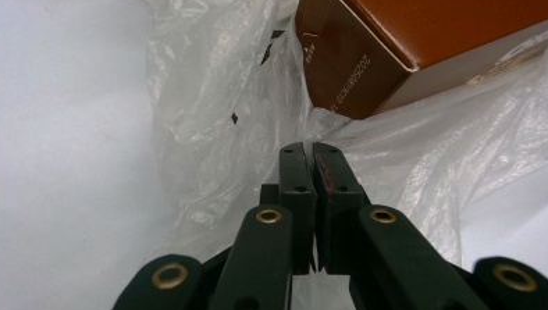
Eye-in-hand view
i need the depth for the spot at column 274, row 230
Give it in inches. 2.4 inches
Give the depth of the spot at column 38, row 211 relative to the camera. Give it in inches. 3.8 inches
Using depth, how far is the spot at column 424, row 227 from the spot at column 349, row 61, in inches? 2.5 inches
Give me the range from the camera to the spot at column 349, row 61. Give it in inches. 3.7 inches
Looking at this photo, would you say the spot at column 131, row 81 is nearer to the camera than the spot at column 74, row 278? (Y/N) N
